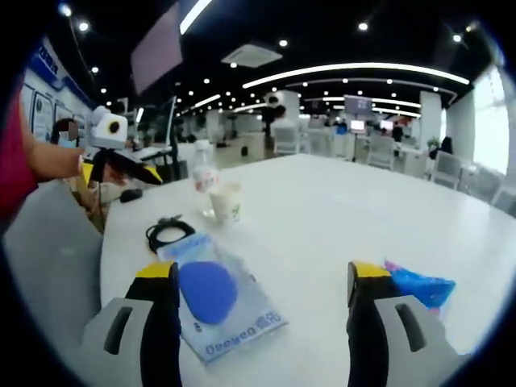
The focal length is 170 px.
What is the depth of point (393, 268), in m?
0.18
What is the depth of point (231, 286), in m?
0.20
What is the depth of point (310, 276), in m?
0.22
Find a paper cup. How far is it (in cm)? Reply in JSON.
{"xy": [224, 193], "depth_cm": 33.0}
